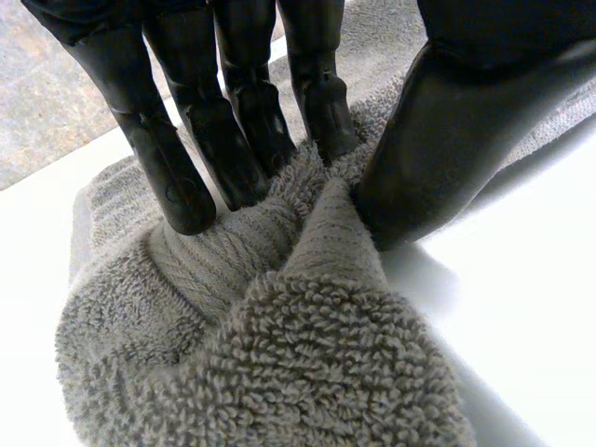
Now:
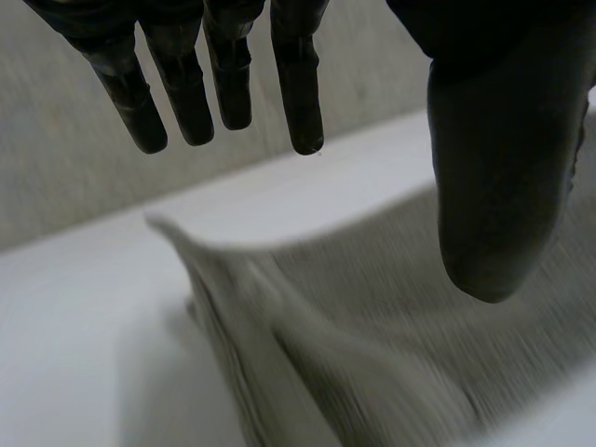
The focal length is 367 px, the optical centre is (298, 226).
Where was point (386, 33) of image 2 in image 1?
out of view
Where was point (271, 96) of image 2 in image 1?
out of view
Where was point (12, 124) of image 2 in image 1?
out of view
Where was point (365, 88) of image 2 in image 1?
out of view
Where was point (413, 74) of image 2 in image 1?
out of view
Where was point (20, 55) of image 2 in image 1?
out of view
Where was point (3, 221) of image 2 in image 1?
[14, 149]
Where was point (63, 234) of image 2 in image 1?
[71, 154]
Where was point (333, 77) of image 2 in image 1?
out of view
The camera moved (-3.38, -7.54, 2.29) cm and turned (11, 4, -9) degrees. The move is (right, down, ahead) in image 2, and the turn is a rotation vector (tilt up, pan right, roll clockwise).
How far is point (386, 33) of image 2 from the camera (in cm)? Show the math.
Match in image 1: out of view, so can't triangulate
Depth ≈ 70.8 cm
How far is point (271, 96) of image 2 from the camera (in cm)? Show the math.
Match in image 1: out of view, so can't triangulate
Depth ≈ 64.1 cm
